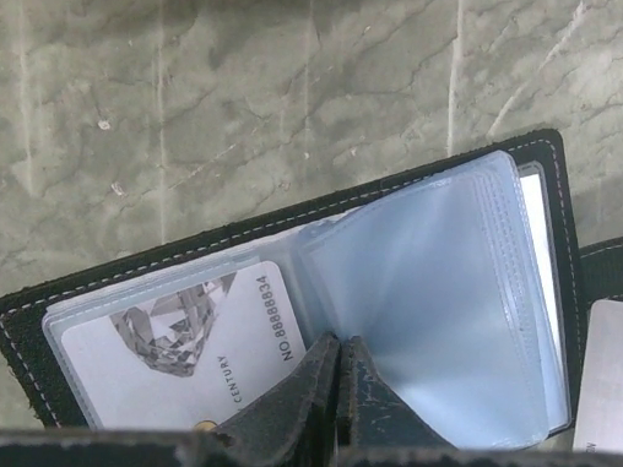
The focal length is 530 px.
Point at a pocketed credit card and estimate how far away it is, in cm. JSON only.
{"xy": [183, 353], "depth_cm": 13.9}
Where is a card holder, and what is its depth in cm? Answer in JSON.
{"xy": [263, 238], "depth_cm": 14.0}
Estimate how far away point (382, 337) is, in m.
0.15
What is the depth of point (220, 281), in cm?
13.8
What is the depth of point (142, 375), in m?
0.14
